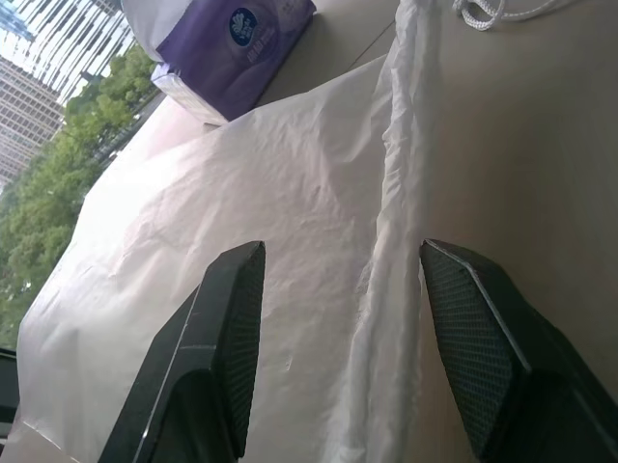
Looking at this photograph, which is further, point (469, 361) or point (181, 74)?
point (181, 74)

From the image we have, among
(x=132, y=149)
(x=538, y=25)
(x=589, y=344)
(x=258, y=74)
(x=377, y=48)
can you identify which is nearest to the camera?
(x=589, y=344)

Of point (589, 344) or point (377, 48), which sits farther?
point (377, 48)

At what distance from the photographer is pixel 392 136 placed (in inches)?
4.68

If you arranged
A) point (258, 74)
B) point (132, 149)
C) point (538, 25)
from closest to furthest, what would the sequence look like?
point (538, 25) < point (258, 74) < point (132, 149)

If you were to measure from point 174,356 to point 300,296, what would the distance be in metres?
0.065

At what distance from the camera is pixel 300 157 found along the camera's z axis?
0.165 metres

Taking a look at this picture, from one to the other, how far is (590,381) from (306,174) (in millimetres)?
121

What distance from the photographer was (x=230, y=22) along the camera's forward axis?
26.6cm

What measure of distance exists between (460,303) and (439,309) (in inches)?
0.41

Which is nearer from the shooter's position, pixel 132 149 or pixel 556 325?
pixel 556 325

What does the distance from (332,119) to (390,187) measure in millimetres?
68

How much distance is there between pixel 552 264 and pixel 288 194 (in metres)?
0.102

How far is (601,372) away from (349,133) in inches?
4.62

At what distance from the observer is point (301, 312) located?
119mm

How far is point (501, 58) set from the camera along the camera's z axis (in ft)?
0.469

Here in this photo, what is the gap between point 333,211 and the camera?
14.3 cm

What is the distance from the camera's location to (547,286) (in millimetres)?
84

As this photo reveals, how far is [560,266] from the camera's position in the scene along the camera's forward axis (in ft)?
0.282

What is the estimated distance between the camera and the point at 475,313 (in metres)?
0.071

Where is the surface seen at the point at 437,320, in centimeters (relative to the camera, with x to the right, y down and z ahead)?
(3.0, 2.1, 8.9)

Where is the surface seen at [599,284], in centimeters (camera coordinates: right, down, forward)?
(6.1, 1.1, 7.9)

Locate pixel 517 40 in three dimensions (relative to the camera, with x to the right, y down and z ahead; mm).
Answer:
(80, -74, 143)
